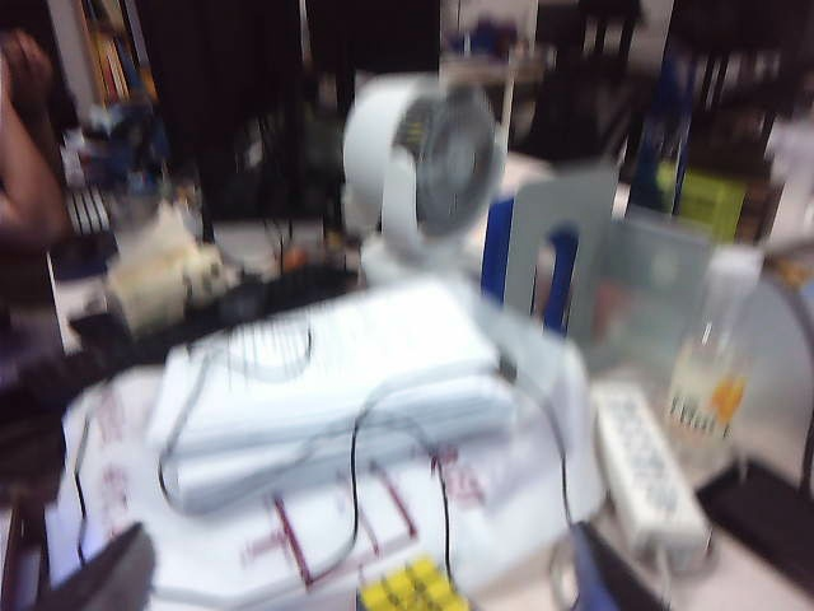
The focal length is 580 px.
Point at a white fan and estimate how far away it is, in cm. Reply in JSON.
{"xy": [425, 147], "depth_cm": 77.4}
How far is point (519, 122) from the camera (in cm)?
351.7
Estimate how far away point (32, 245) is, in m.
1.025
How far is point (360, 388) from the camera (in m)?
0.547
